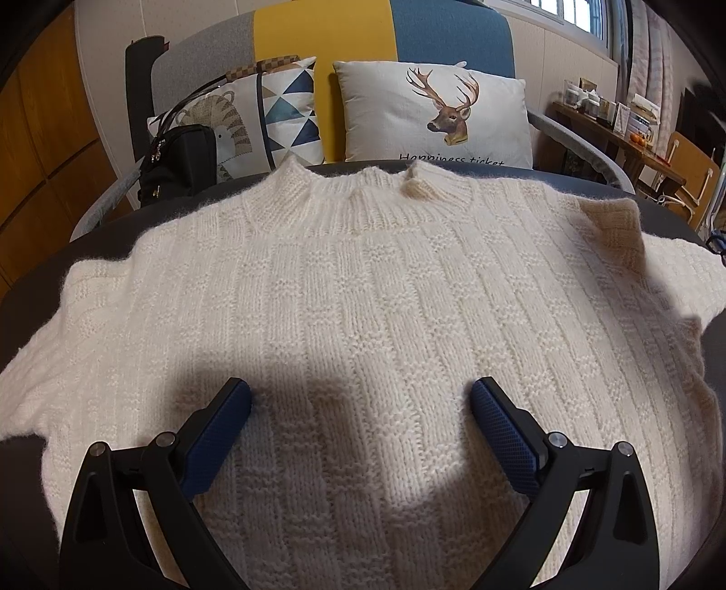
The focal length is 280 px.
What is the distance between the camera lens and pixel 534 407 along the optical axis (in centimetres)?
9.5

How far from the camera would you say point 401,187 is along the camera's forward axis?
0.191 m

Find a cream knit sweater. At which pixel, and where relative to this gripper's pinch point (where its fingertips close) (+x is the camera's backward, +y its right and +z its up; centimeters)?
[372, 309], offset (-0.1, 0.7, 3.2)

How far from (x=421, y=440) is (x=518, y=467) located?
38 millimetres

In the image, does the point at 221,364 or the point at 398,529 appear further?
the point at 221,364

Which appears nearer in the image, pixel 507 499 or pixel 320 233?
pixel 507 499

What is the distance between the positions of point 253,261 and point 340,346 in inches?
3.06

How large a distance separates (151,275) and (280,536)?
0.578 ft

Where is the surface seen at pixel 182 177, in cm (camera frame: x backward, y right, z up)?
(-46.7, -37.4, 26.7)

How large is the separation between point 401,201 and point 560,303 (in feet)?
0.393

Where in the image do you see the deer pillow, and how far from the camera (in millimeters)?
[436,114], 507 millimeters

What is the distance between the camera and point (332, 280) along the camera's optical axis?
0.470 ft

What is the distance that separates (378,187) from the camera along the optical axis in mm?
191

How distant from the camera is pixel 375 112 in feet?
1.713

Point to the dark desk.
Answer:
[105,227]

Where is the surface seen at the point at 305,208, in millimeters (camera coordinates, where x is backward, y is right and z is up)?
(-181, -36, 64)

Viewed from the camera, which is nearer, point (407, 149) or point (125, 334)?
point (125, 334)

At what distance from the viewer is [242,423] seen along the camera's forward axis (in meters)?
0.095

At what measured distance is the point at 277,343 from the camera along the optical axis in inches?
4.80

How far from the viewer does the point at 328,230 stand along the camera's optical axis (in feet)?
0.549
